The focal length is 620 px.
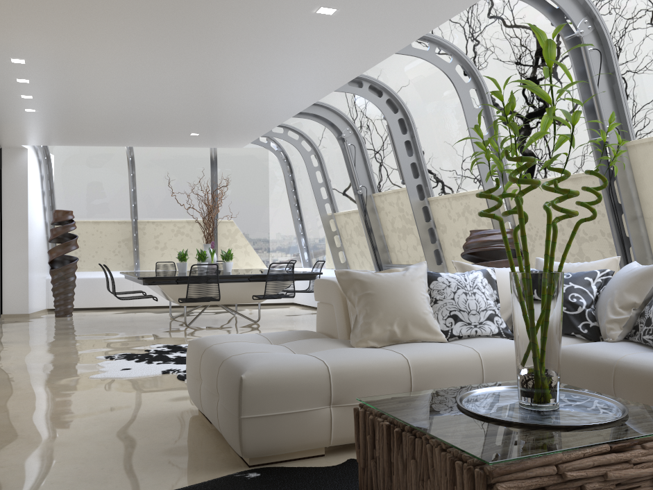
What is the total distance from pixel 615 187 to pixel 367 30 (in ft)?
8.34

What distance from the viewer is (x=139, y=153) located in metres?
11.7

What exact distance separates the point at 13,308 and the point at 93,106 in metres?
4.70

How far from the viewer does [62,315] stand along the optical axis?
10.4 metres

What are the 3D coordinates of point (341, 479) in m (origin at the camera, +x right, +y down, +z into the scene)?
(0.07, 1.05, 2.76)

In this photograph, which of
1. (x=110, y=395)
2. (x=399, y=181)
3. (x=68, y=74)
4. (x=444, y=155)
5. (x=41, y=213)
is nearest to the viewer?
(x=110, y=395)

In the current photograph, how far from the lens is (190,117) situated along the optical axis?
840 cm

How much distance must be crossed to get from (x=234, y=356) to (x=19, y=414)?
5.68ft

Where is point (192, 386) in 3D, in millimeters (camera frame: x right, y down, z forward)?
(-842, 888, 3873)

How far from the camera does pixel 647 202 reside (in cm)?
512

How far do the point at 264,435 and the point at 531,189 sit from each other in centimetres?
164

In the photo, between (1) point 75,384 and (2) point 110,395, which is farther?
(1) point 75,384

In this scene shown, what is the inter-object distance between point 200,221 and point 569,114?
10503 mm

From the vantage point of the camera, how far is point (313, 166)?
10.8 metres

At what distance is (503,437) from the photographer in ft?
6.49

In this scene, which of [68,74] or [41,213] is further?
[41,213]

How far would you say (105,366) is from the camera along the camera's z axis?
565 cm

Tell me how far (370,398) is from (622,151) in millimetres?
1366

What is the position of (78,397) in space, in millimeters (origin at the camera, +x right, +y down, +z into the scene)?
(-1807, 1108, 4481)

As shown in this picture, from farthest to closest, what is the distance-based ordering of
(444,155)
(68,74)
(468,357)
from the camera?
(444,155) → (68,74) → (468,357)

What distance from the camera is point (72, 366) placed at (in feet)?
18.9

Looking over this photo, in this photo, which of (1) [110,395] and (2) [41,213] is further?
(2) [41,213]

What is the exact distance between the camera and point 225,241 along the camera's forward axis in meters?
12.4
